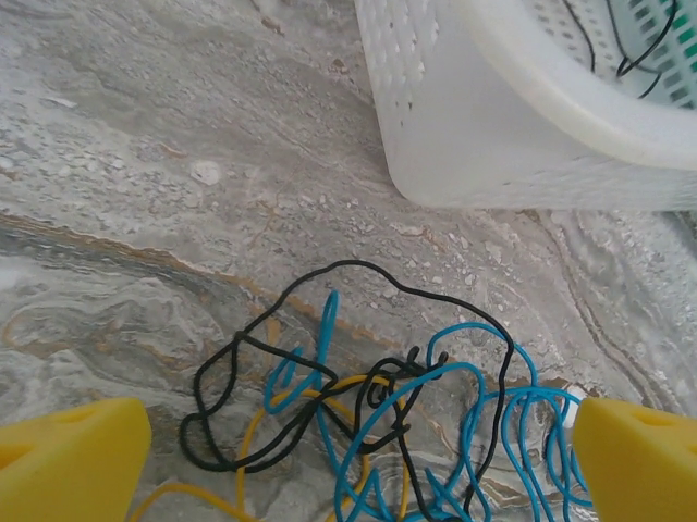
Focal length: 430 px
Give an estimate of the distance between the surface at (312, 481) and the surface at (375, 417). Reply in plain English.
roughly 0.028 m
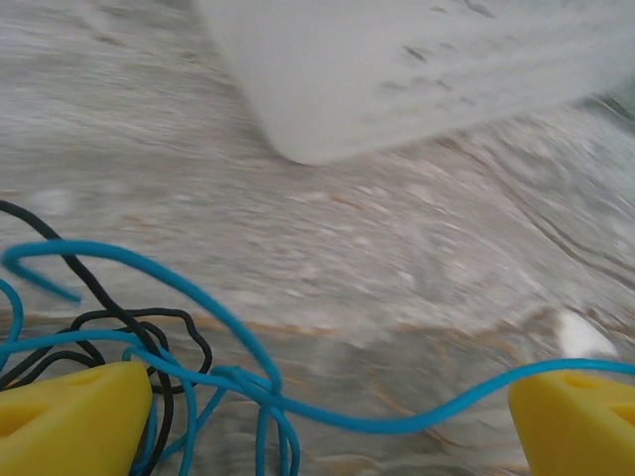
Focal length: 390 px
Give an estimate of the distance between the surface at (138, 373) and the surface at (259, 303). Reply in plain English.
roughly 0.038 m
